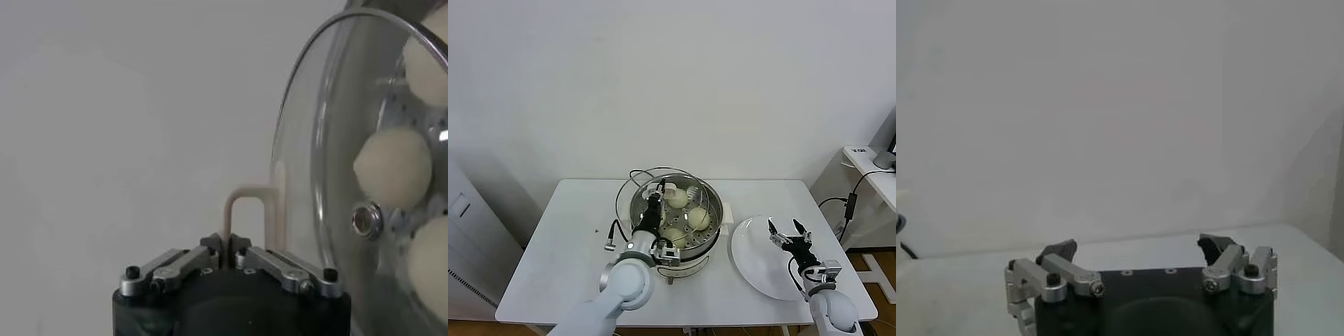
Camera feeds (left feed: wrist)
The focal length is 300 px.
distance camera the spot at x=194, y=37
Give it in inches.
20.6
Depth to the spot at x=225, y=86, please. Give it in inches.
20.5
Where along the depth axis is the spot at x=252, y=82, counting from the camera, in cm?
52.8
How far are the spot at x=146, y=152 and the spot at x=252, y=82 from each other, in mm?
221
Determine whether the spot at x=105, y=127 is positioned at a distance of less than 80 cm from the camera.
yes
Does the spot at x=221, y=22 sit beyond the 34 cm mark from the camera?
yes
